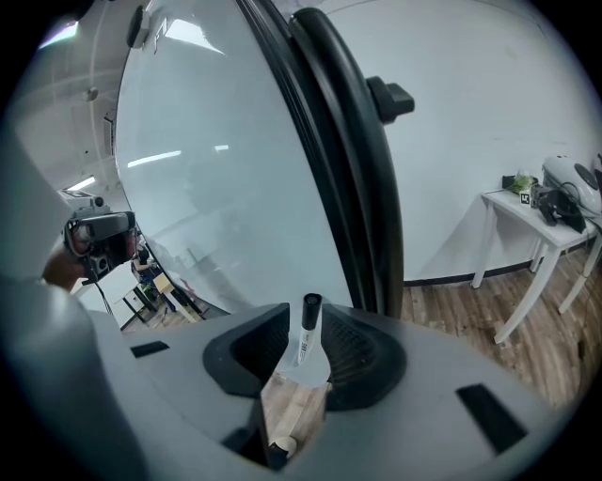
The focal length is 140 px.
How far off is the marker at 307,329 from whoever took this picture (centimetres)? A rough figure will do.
14 centimeters.

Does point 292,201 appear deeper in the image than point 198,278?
No.

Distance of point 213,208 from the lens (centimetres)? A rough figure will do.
14 centimeters.

